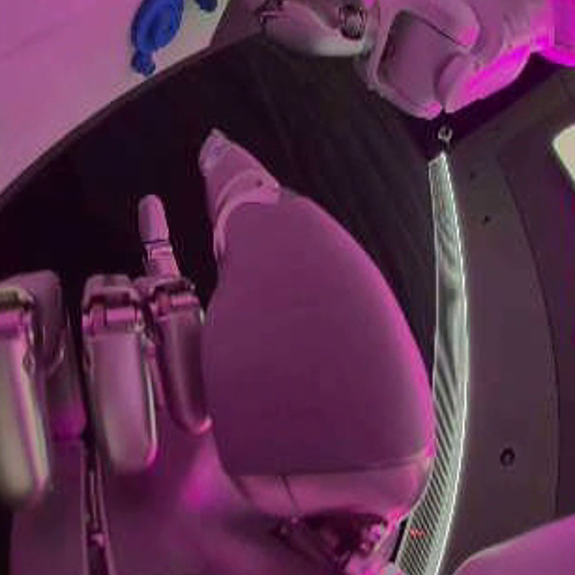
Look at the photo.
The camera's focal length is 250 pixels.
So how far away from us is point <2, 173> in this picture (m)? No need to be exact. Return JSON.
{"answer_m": 0.10}
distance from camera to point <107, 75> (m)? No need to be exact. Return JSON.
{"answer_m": 0.16}
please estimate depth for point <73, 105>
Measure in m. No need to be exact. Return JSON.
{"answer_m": 0.14}
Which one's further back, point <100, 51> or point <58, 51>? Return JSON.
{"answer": "point <100, 51>"}
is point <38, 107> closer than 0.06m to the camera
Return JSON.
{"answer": false}
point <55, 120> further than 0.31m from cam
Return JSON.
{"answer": false}
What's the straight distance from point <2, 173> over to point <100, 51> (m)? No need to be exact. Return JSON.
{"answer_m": 0.12}
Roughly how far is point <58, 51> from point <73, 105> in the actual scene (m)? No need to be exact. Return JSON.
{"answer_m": 0.06}
